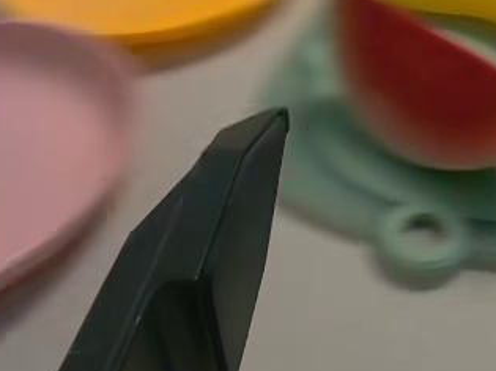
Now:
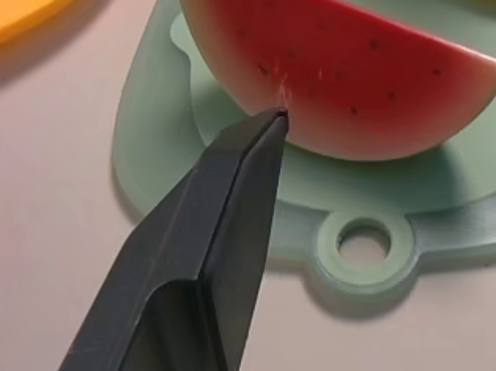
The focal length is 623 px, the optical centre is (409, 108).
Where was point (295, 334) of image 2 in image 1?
[352, 288]
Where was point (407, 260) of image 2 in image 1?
[455, 252]
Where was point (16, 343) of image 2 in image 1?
hidden
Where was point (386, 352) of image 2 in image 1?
[422, 318]
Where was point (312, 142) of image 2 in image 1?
[400, 146]
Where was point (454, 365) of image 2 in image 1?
[476, 341]
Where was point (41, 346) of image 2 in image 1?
hidden
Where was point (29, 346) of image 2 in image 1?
hidden
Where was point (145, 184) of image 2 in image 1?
hidden
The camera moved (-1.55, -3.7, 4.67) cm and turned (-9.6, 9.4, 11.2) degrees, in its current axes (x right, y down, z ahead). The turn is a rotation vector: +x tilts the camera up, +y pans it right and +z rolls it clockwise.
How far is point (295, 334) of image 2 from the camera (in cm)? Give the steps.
In image 1: (352, 288)
Lens distortion: small
With the camera's turn undone = (352, 288) rotated by (9.6, -9.4, -11.2) degrees = (277, 200)
Parallax in y = 200 - 334 = -134 px
Pixels from centre = 200 - 108 = 92 px
Depth = (focal length * move down - pixels from centre * move ahead) / parallax = (623 * (-3.7) - 92 * 4.67) / (-134) = (-2305.1 - 429.64) / (-134) = -2734.74 / (-134) = 20.4 cm
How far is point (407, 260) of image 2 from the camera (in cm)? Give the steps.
In image 1: (455, 252)
Lens distortion: small
With the camera's turn undone = (455, 252) rotated by (9.6, -9.4, -11.2) degrees = (370, 144)
Parallax in y = 144 - 260 = -116 px
Pixels from centre = 144 - 108 = 36 px
Depth = (focal length * move down - pixels from centre * move ahead) / parallax = (623 * (-3.7) - 36 * 4.67) / (-116) = (-2305.1 - 168.12) / (-116) = -2473.22 / (-116) = 21.3 cm
